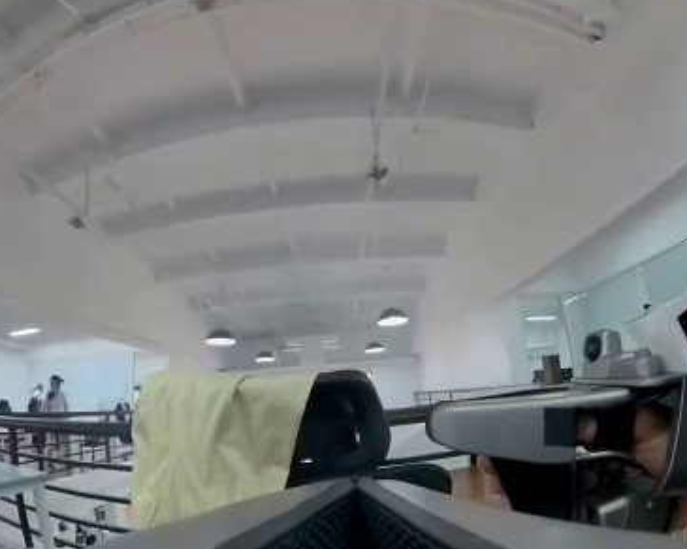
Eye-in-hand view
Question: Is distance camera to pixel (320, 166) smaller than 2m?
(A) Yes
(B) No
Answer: (B)

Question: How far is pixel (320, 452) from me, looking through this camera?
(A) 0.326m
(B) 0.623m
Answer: (A)

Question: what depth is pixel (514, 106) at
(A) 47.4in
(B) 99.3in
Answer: (B)

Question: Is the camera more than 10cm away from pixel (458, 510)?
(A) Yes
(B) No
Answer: (B)

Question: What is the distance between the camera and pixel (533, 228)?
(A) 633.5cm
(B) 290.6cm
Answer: (B)

